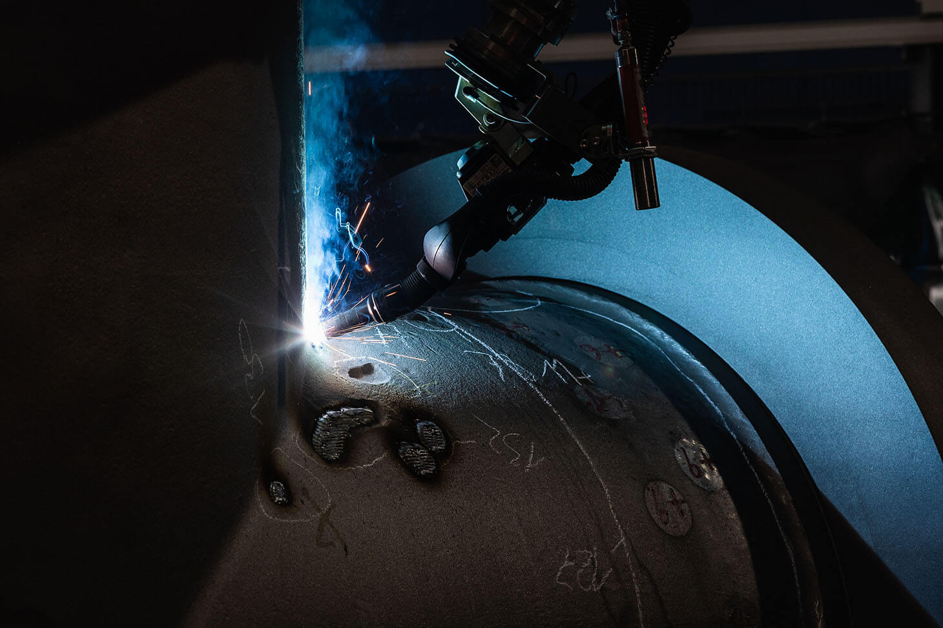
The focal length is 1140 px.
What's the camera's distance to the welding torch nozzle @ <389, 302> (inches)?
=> 69.8
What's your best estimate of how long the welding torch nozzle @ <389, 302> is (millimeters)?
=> 200
